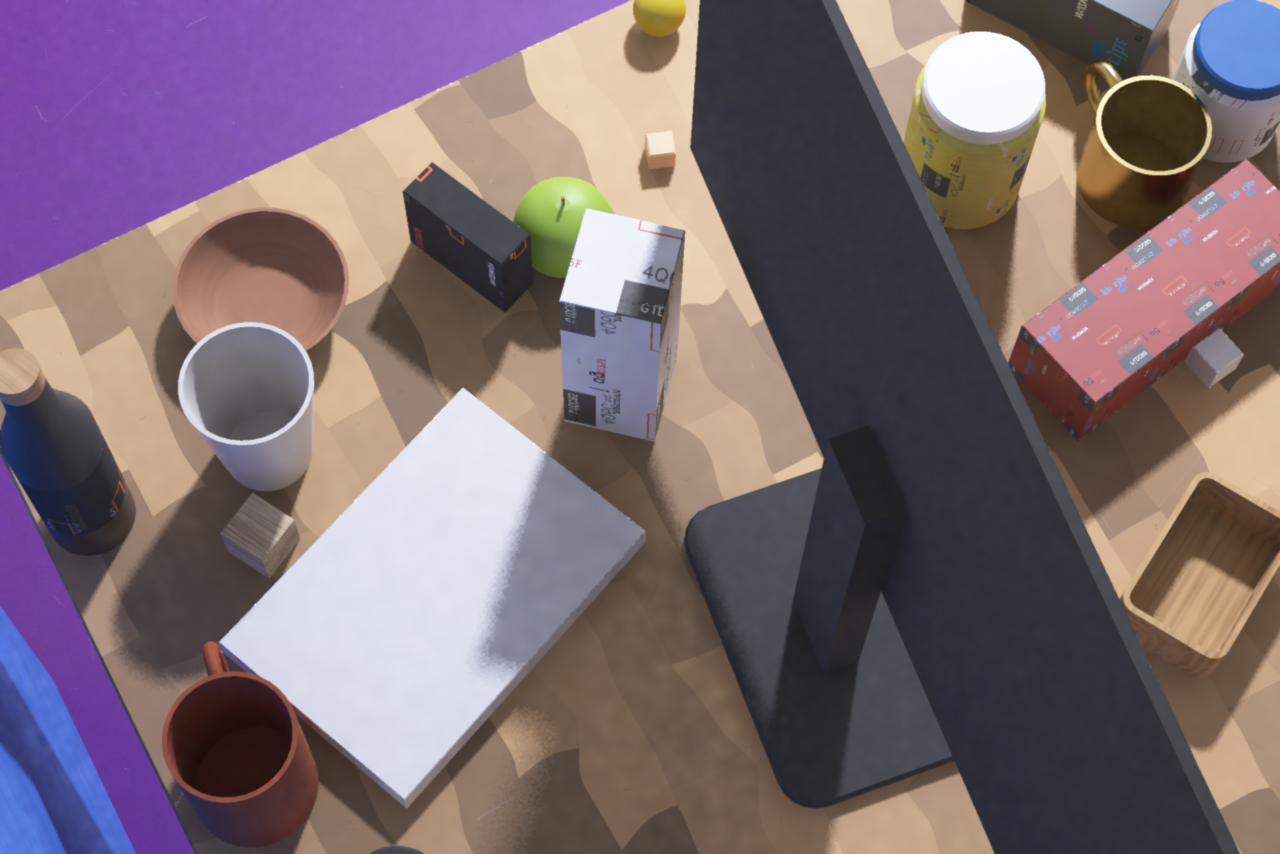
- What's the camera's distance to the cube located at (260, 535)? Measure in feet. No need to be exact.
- About 5 feet.
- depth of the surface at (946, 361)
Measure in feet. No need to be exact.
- About 4 feet.
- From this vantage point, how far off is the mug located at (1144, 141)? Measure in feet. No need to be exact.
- About 6 feet.
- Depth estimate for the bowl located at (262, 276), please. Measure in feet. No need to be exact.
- About 5 feet.
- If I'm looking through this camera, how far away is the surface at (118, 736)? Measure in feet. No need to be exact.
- About 8 feet.
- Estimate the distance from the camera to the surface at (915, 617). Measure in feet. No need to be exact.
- About 5 feet.
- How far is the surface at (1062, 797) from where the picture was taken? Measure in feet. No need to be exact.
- About 4 feet.
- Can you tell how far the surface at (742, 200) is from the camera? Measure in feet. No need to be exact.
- About 5 feet.
